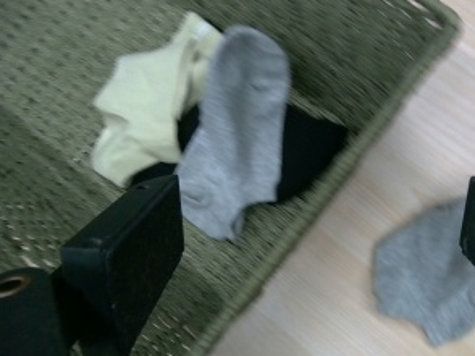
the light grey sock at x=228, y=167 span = 14.9 centimetres.
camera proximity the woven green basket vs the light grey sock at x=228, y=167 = The light grey sock.
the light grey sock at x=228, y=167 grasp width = 5.8 centimetres.
